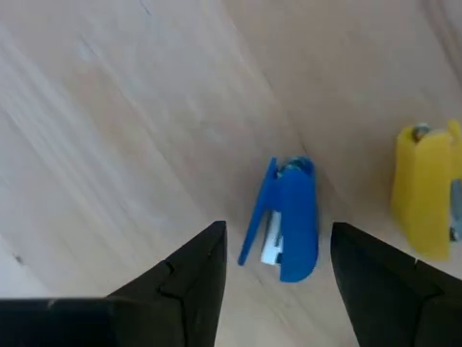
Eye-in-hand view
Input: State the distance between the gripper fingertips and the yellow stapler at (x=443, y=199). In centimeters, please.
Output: Right now, the yellow stapler at (x=443, y=199) is 5.2 centimeters from the gripper tips.
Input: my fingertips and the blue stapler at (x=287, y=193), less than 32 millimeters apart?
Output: Yes.
